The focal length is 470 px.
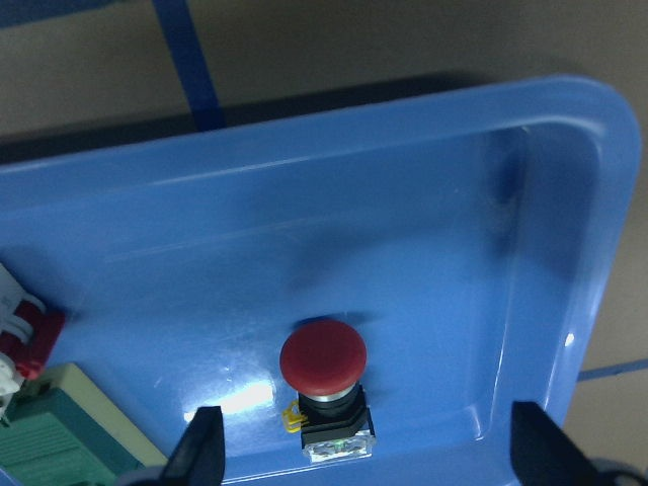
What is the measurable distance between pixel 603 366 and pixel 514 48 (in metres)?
0.205

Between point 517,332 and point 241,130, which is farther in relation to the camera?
point 517,332

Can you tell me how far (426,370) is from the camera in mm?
256

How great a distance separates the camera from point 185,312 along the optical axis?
21.3 centimetres

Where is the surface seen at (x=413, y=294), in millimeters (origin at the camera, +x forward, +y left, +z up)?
(223, -41, -23)

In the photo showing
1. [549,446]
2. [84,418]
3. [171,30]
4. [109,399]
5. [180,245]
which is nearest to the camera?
[549,446]

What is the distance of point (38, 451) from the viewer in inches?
8.37

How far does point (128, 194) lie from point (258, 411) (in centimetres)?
14.6

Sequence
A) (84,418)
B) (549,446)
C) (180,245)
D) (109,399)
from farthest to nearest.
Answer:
(109,399) → (84,418) → (180,245) → (549,446)

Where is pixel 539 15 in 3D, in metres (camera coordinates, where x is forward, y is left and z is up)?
(0.155, -0.070, 0.076)

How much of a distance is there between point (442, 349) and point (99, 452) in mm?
177

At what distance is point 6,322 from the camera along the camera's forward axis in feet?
0.589

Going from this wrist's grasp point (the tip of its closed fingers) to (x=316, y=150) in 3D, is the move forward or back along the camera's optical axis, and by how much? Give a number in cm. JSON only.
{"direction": "back", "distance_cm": 2.1}

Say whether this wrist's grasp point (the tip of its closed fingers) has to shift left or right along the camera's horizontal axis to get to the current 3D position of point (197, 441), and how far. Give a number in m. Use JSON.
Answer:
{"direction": "left", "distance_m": 0.046}

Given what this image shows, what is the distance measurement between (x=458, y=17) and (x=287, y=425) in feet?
0.623

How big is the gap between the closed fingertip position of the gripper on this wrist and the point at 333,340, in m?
0.052

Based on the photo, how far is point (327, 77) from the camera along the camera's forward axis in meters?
0.157

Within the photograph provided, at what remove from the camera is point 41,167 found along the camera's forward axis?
134 mm

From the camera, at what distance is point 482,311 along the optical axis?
234 millimetres

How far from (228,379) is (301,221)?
0.103m

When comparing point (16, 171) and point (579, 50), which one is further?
point (579, 50)

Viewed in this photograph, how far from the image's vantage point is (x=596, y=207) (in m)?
0.161

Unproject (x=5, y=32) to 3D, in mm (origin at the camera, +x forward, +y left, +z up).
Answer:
(140, 96, 64)

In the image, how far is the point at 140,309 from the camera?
8.24 inches

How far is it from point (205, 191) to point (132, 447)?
0.508 ft

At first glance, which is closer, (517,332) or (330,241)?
(330,241)

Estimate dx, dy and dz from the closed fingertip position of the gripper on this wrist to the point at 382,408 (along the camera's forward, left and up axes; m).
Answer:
(0.112, -0.020, -0.037)
